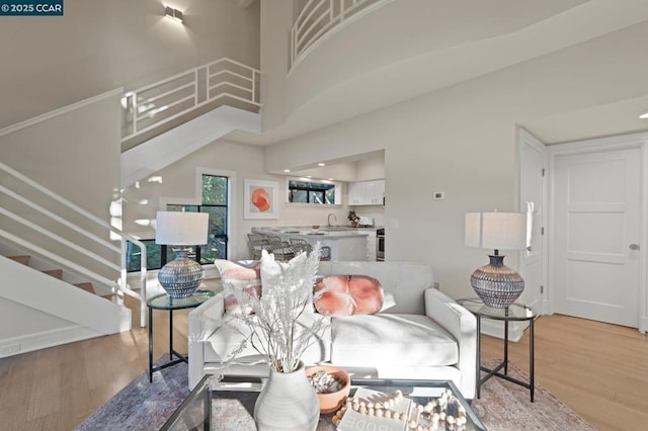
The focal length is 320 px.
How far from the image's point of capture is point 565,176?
400 cm

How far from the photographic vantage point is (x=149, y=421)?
1922 millimetres

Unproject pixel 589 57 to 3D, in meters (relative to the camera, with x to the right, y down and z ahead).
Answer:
(2.23, -1.33, 2.68)

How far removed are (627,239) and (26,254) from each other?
6.99m

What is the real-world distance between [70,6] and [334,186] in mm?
5822

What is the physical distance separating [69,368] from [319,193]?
5973mm

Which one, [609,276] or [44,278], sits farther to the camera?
[609,276]

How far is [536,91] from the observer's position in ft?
9.77

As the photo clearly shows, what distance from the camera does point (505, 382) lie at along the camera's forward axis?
93.7 inches

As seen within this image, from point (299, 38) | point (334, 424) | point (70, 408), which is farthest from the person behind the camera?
point (299, 38)

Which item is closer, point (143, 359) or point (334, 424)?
point (334, 424)

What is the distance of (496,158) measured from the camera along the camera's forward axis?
10.7ft

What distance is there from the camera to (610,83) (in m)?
2.60

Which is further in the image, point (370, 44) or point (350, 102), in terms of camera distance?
point (350, 102)

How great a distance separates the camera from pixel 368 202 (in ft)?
26.6

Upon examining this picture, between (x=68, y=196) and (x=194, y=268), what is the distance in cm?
258

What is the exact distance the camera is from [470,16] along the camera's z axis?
256cm

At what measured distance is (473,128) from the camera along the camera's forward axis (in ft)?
11.3

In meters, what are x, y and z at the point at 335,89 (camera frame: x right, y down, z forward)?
(0.13, -1.41, 3.58)

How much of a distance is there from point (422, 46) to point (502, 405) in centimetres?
282

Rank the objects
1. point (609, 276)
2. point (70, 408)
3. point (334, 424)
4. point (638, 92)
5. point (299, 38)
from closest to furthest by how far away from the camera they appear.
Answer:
point (334, 424) → point (70, 408) → point (638, 92) → point (609, 276) → point (299, 38)

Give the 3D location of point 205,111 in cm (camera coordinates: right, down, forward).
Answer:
(-219, -191, 589)

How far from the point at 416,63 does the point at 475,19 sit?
567mm
